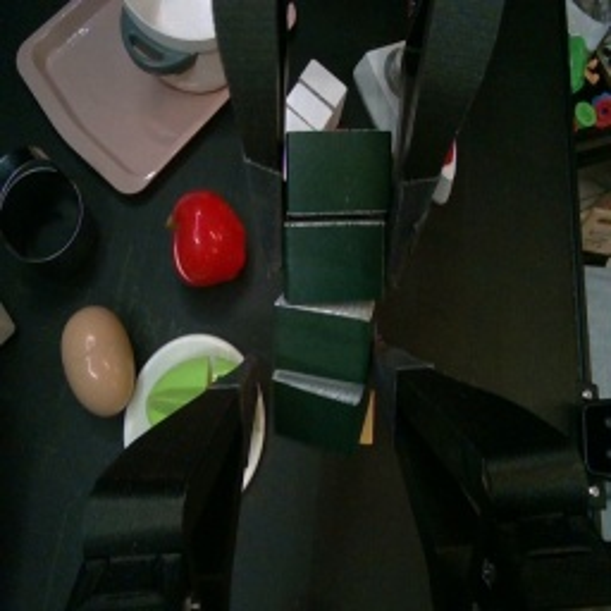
Q1. State how much farther from the camera the pink tray located at (96, 108) is than the red pepper located at (208, 235). Answer in centimetres.
A1. I'd say 5.5 centimetres.

Q2. From where this photo was taken, how far away is point (58, 473), in centimetres?
A2. 25.9 centimetres.

Q3. How far back is the black round pot located at (36, 204) relative to the egg located at (96, 354), as seen by the camera, in centimetres?
A3. by 4.5 centimetres

